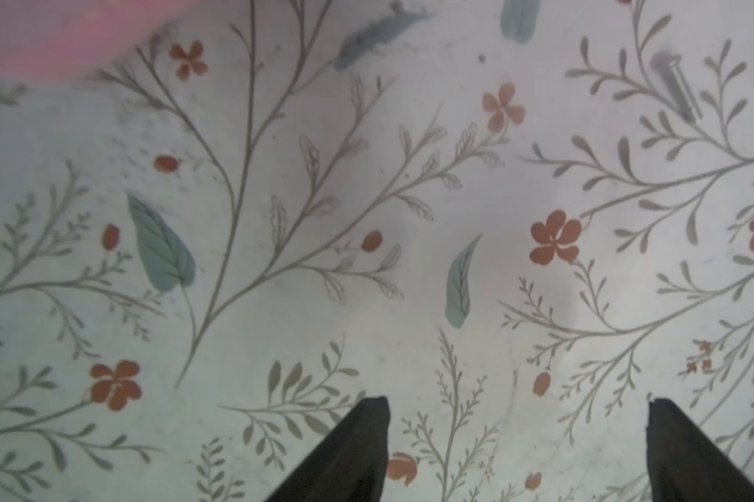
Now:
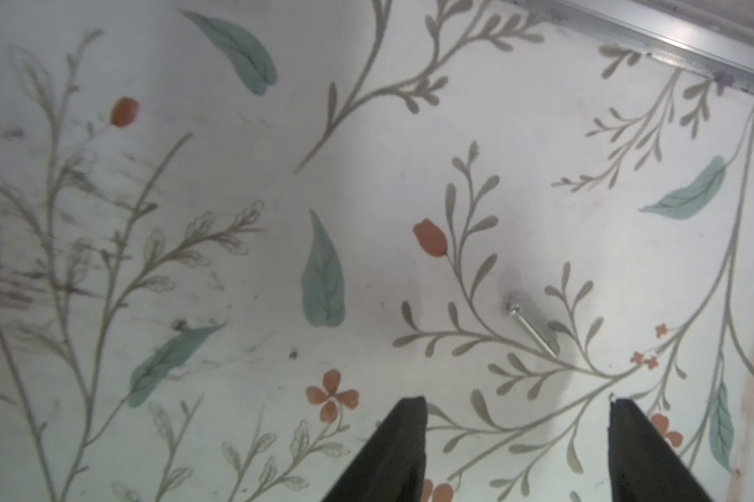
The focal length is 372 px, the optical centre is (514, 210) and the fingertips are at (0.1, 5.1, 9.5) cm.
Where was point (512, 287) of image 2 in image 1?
[678, 49]
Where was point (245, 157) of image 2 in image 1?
out of view
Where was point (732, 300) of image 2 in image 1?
out of view
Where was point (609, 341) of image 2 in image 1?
[747, 124]
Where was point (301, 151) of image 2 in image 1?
out of view
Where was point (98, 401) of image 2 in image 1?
[310, 56]
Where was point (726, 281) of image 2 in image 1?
out of view
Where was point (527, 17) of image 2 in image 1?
out of view
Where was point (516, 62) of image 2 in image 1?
out of view
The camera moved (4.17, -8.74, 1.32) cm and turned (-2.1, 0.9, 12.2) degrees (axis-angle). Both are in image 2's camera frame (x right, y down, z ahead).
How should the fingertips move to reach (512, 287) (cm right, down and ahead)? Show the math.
Match in image 1: (678, 49)
Lens distortion: small
With the camera's turn undone = (678, 49) rotated by (2.1, -0.9, -12.2) degrees = (635, 3)
Parallax in y = 3 - 287 = -284 px
Pixels from centre = 3 - 210 = -207 px
Depth = (focal length * move down - pixels from centre * move ahead) / parallax = (372 * (-8.74) - (-207) * 1.32) / (-284) = (-3251.28 - (-273.24)) / (-284) = -2978.04 / (-284) = 10.5 cm
Right of the camera ≈ 0.0 cm
Down from the camera ≈ 2.0 cm
Offset = (right, down, depth) - fingertips = (0.0, 2.0, 10.5) - (0.1, 5.1, 9.5) = (-0.1, -3.1, 1.0) cm
Between the fingers? no
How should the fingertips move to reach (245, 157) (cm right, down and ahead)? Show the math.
Match in image 1: out of view, so can't triangulate
Depth ≈ 10.1 cm
Right of the camera = (x - centre x) * depth / focal length = (245 - 514) * 10.1 / 372 = -7.3 cm
Down from the camera = (y - centre y) * depth / focal length = (157 - 210) * 10.1 / 372 = -1.4 cm
Offset = (right, down, depth) - fingertips = (-7.3, -1.4, 10.1) - (0.1, 5.1, 9.5) = (-7.4, -6.5, 0.6) cm
Between the fingers? no
